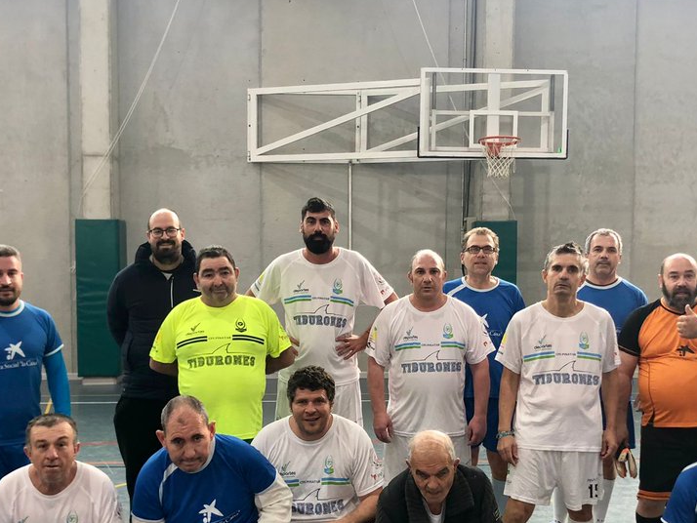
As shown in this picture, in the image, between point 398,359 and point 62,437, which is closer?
point 62,437

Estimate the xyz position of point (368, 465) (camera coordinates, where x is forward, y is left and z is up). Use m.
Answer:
(4.24, -0.10, -1.05)

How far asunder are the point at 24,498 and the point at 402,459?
7.22 feet

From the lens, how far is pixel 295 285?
5.38 m

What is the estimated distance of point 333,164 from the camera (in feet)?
39.9

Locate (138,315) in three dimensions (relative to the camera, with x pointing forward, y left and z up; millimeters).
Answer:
(5247, 1315, -341)

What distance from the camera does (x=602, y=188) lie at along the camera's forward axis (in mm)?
12353

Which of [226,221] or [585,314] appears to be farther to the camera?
[226,221]

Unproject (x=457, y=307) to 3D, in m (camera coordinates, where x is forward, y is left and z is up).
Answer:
(5.01, -0.65, -0.28)

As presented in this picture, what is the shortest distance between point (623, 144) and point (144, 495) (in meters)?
10.2

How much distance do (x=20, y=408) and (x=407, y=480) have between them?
2253mm

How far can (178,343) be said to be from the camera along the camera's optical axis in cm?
468

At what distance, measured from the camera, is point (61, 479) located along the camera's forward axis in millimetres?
3828

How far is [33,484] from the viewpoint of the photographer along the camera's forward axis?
3868 millimetres

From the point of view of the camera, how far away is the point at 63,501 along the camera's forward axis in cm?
385

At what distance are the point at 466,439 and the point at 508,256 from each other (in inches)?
273

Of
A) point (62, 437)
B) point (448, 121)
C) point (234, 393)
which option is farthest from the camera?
point (448, 121)

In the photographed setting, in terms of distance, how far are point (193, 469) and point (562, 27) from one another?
33.7ft

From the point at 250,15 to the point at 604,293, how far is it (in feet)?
26.8

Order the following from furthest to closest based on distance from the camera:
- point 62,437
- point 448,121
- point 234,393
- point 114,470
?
point 448,121, point 114,470, point 234,393, point 62,437

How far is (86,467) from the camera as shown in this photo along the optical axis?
156 inches

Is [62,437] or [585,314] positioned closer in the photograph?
[62,437]

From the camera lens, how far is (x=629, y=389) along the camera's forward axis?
4858 mm
